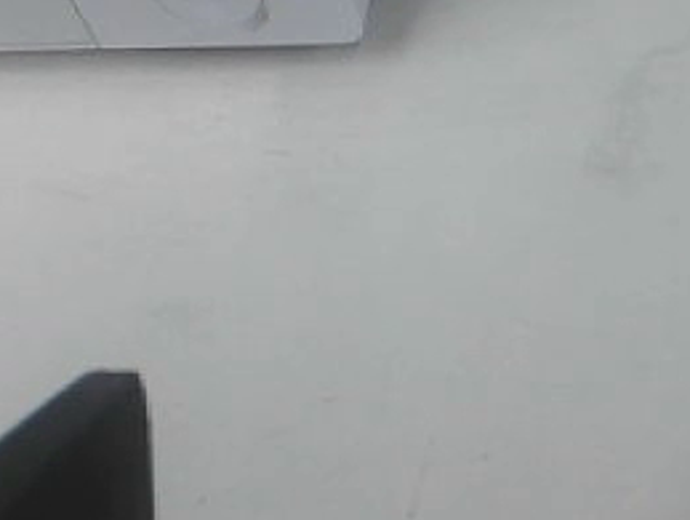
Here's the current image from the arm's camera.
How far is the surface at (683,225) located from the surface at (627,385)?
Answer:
5.5 centimetres.
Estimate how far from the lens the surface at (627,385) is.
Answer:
37.1 centimetres.
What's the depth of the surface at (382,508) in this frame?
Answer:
36.9 centimetres.
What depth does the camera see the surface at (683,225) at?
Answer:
39.3 centimetres.
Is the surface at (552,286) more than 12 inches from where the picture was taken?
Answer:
Yes.
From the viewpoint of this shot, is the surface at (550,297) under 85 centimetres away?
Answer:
Yes.
